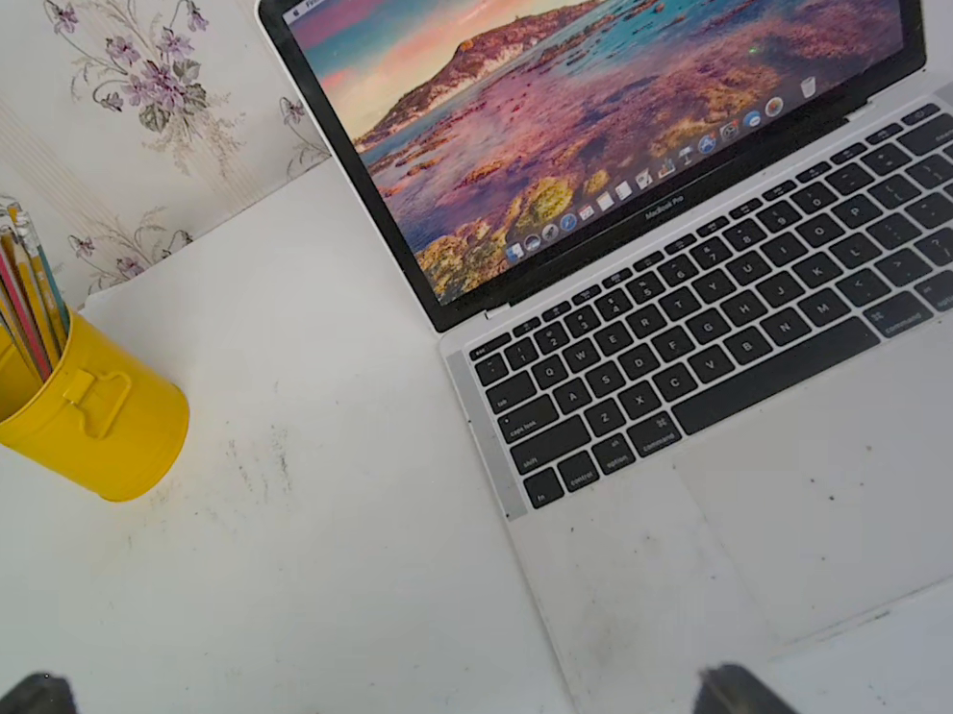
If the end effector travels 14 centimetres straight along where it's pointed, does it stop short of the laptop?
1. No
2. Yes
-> 2
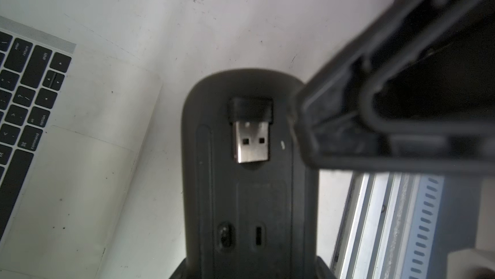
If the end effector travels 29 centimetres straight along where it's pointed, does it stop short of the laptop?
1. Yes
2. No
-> 2
